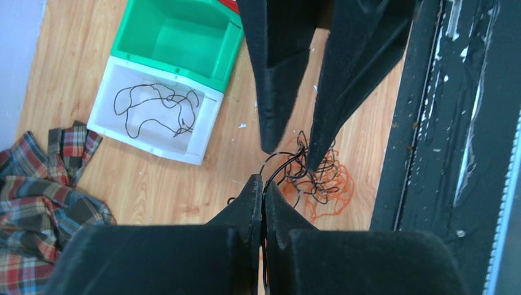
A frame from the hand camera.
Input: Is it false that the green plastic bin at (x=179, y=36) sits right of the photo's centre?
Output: yes
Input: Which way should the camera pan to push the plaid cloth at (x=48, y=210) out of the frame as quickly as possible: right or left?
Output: right
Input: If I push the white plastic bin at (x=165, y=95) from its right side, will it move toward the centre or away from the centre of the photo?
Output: away from the centre
